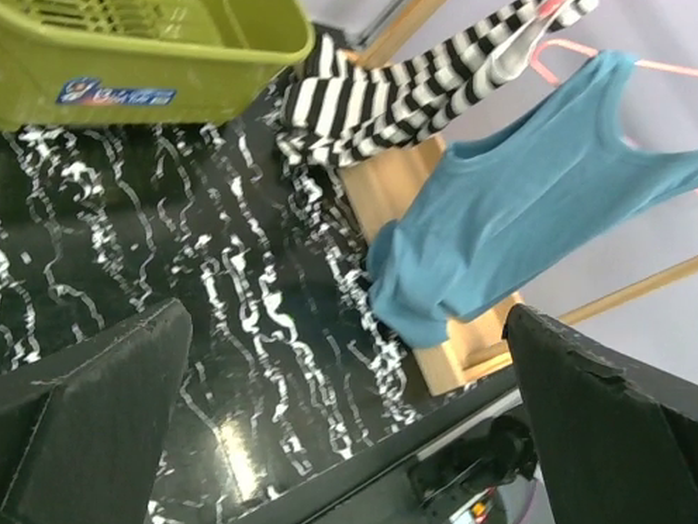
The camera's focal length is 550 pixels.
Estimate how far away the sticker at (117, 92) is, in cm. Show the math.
Physical size: about 11.5 cm
Edges: (61, 92), (176, 92)
Size in the image = 176 - 61 = 115 px
Depth = focal length * physical size / size in the image = 550 * 11.5 / 115 = 55.0 cm
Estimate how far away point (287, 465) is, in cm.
57.1
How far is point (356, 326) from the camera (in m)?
0.726
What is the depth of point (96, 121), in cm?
58.6
